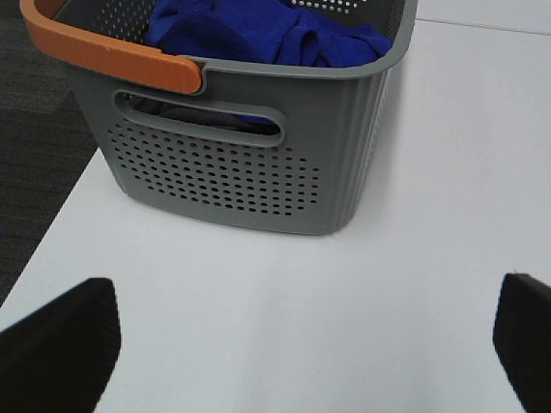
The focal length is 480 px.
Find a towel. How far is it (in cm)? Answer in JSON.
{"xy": [260, 27], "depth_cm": 47.9}
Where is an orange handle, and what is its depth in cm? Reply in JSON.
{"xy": [107, 56], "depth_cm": 29.2}
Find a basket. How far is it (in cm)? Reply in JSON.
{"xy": [241, 176], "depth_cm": 37.0}
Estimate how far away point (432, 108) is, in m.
0.559
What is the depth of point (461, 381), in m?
0.356
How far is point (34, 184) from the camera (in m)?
1.340
